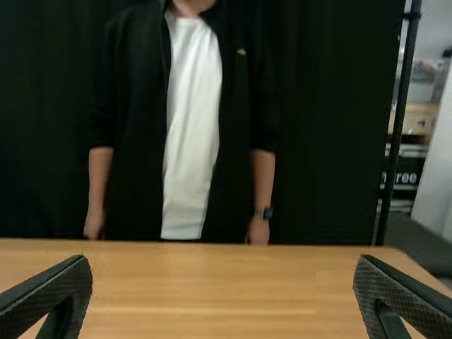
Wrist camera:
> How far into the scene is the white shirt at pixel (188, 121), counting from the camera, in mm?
About 694 millimeters from the camera.
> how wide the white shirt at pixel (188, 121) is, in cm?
About 13.1 centimeters across.
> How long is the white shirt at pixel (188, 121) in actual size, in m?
Around 0.571 meters long.
